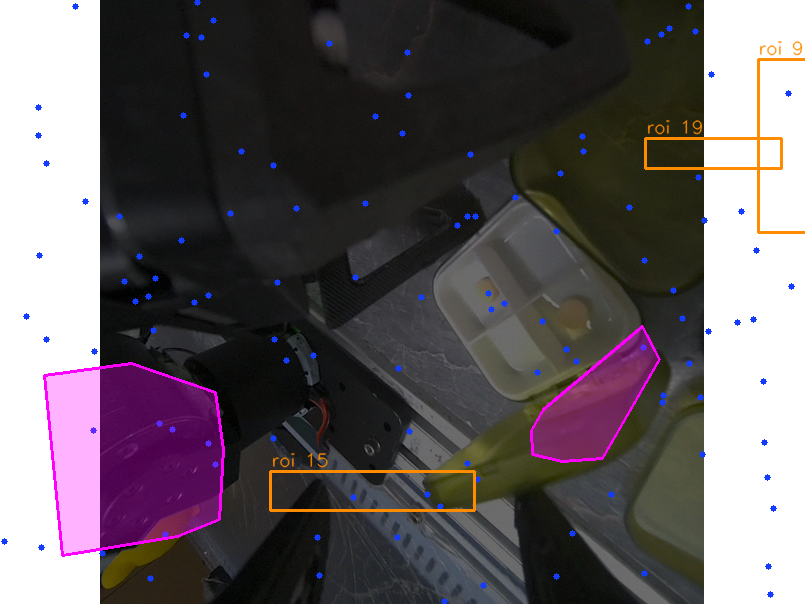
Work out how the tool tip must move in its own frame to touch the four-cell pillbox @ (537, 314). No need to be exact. right 0.04 m, up 0.02 m, forward 0.06 m
